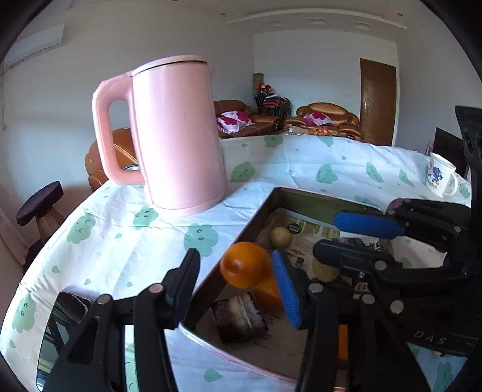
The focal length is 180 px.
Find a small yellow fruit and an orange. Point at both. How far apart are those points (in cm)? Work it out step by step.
Small yellow fruit: at (280, 237), depth ≈ 18.9 cm
Orange: at (245, 261), depth ≈ 11.5 cm
Gap in the image plane ≈ 4.1 cm
Depth gap = 18.9 - 11.5 = 7.4 cm
Distance = √(gap in the image plane² + depth gap²) = √(4.1² + 7.4²) = 8.5 cm
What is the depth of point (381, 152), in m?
0.370
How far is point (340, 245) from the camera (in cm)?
9.9
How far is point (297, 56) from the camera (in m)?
2.992
